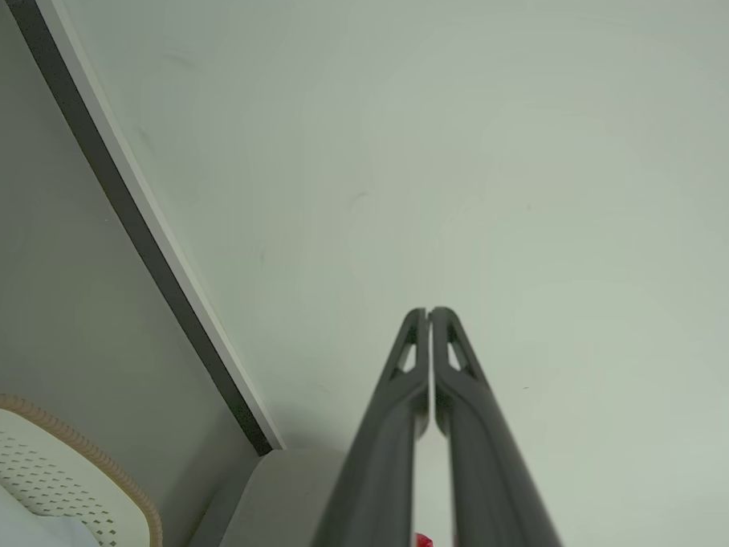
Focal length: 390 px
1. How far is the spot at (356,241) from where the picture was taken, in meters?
Approx. 0.599 m.
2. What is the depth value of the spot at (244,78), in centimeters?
Approx. 51.8 cm.
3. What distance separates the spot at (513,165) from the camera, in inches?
Approx. 19.8 in.
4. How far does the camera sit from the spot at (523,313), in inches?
Approx. 23.9 in.
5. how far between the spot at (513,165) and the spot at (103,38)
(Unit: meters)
Approx. 0.542 m.
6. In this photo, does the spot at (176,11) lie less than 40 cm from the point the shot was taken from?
No.
